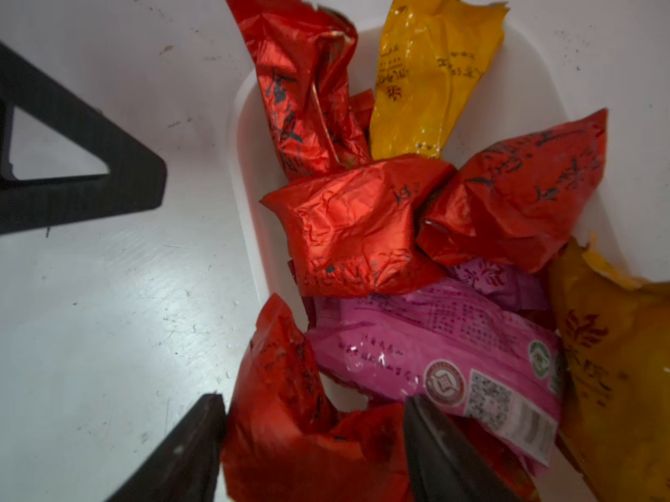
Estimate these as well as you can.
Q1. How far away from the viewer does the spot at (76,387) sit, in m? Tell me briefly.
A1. From the lens, the spot at (76,387) is about 0.174 m away.

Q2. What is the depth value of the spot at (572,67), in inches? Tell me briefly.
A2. The depth of the spot at (572,67) is 8.8 in.

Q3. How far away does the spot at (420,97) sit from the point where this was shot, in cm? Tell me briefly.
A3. The distance between the lens and the spot at (420,97) is 14.4 cm.

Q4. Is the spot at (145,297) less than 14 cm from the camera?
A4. no

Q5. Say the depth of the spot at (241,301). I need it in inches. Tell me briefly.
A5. The spot at (241,301) is at a depth of 7.3 in.

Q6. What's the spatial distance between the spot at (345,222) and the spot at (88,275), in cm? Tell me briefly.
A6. Between the spot at (345,222) and the spot at (88,275), the distance is 18.2 cm.

